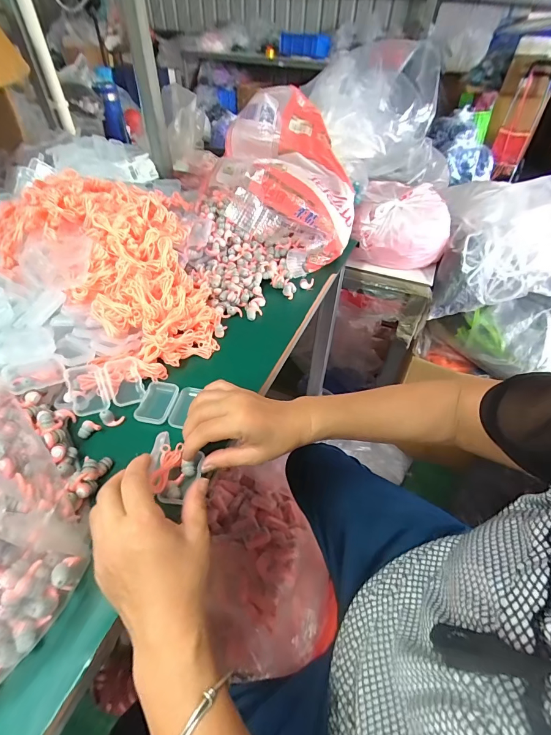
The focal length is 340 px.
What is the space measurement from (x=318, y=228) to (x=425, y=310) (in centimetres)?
35.3

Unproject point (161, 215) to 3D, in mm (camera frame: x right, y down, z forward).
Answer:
(-190, -253, 575)

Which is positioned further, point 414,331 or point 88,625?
point 414,331

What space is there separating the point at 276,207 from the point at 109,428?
43.6cm

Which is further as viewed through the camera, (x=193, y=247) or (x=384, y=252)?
(x=384, y=252)

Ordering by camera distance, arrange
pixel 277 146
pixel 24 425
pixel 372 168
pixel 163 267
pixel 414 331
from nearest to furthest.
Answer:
pixel 24 425, pixel 163 267, pixel 277 146, pixel 414 331, pixel 372 168

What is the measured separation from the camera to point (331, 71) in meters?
0.770

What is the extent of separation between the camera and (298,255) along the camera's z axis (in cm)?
59.5

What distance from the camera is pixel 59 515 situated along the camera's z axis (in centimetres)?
29.6

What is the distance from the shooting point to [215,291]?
0.534 m

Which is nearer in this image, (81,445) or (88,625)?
(88,625)

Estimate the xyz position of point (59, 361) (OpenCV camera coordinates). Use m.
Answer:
(-0.247, -0.007, 0.393)

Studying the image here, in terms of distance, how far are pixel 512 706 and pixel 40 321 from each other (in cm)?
52.7

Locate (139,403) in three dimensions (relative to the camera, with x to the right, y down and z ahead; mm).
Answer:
(-157, 42, 399)

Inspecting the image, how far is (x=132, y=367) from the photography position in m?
0.416

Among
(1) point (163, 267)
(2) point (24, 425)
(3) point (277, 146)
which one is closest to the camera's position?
(2) point (24, 425)

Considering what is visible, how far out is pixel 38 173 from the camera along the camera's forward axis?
671 millimetres

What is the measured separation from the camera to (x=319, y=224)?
1.861 ft

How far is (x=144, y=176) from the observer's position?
765mm

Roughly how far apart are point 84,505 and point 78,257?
0.979 feet

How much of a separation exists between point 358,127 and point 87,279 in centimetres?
77.5

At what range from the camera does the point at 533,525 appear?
248mm

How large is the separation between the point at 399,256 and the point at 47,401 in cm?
67.8
